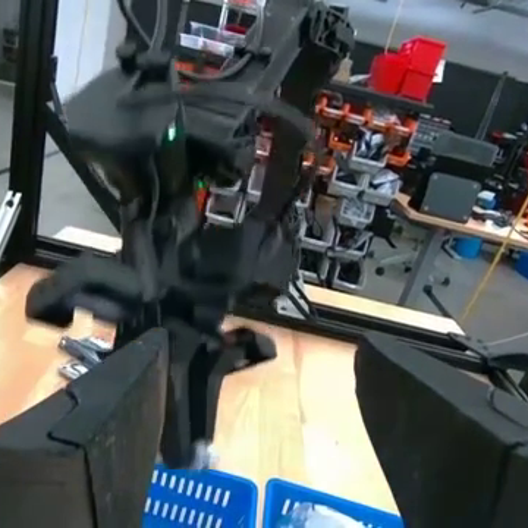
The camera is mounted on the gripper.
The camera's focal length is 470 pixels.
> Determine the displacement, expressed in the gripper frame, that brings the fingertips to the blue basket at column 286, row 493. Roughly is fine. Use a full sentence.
The fingertips will meet the blue basket at column 286, row 493 after a gripper-frame move of 0.04 metres to the right, 0.22 metres down and 0.17 metres forward.
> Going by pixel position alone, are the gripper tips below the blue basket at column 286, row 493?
No.
